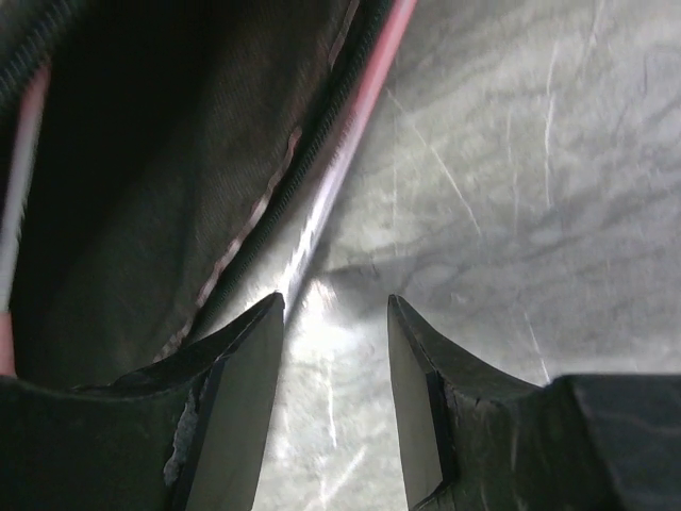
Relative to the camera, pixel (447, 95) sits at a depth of 13 cm.
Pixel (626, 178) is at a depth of 13 cm.
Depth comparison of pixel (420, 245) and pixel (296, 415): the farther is pixel (296, 415).
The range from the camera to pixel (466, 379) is 8 cm.
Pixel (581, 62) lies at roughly 12 cm from the camera.
